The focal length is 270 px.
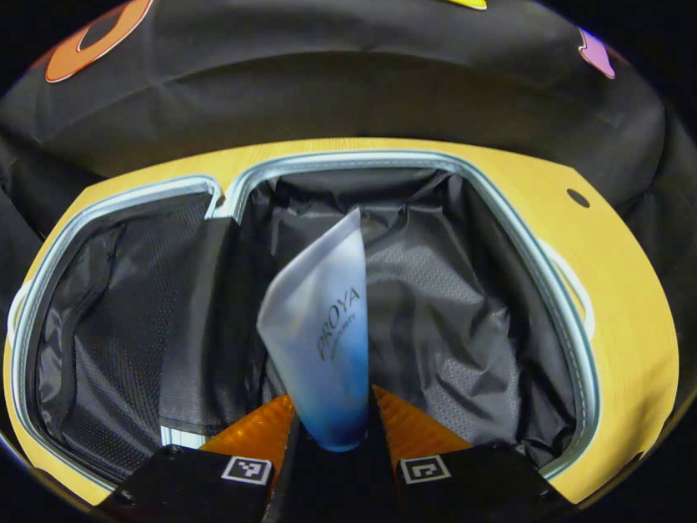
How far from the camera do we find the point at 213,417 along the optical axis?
9.0 cm

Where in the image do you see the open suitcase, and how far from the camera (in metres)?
[560, 310], 0.123 metres

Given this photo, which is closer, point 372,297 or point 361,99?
point 372,297

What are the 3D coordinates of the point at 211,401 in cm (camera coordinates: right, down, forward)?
(-6.5, 7.4, 9.5)

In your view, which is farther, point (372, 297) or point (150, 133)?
point (150, 133)

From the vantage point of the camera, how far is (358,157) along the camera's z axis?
0.215 metres

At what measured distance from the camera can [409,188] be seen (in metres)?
0.241

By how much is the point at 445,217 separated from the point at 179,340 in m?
0.248

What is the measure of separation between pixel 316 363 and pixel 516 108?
1.637 feet

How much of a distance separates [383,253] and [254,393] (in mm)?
151

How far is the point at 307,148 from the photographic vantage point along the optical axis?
35.2 centimetres

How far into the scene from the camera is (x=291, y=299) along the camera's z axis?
7.0cm

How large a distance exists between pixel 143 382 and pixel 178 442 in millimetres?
71

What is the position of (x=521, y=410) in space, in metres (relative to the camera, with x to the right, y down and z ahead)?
(0.123, 0.115, 0.126)

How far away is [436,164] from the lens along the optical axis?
0.744ft

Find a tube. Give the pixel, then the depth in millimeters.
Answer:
[323, 343], 77 millimeters

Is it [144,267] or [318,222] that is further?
[318,222]

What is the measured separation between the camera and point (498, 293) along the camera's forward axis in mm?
177

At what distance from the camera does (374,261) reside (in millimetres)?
209
